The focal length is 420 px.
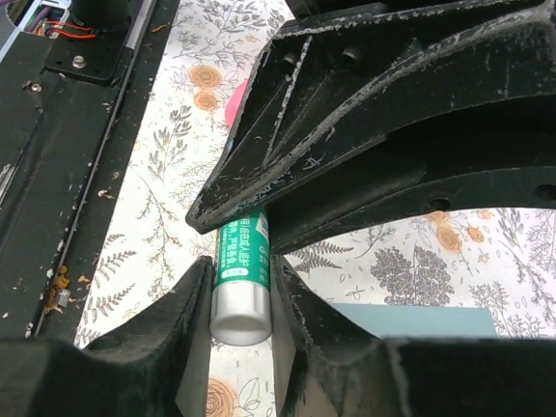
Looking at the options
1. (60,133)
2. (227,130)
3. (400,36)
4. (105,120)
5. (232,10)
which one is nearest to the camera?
(400,36)

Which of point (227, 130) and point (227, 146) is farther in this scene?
point (227, 130)

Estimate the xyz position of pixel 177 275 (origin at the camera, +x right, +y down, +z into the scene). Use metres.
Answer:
(-0.087, 0.058, 0.353)

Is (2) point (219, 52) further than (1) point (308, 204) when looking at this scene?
Yes

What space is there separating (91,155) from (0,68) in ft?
0.467

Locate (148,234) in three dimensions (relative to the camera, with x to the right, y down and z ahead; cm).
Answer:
(-11.6, 2.3, 36.5)

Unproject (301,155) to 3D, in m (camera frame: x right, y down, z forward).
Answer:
(0.007, -0.016, 0.132)

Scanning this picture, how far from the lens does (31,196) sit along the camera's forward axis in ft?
1.141

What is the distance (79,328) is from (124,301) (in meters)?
0.038

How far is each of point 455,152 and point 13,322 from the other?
0.314 m

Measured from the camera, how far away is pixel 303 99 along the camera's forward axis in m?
0.148

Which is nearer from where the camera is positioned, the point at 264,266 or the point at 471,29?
the point at 471,29

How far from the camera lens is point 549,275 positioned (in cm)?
48.7

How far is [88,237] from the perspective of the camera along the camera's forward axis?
348 mm

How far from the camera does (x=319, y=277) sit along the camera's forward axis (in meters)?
0.395

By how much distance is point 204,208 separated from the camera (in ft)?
0.499

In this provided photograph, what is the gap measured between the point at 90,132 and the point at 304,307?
0.375 meters

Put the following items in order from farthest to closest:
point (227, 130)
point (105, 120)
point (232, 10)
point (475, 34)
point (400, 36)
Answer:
point (232, 10) → point (227, 130) → point (105, 120) → point (400, 36) → point (475, 34)

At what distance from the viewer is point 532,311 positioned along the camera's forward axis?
45.2 cm

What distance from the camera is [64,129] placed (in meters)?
0.394

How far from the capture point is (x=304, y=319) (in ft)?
0.289

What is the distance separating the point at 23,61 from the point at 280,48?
1.268 ft
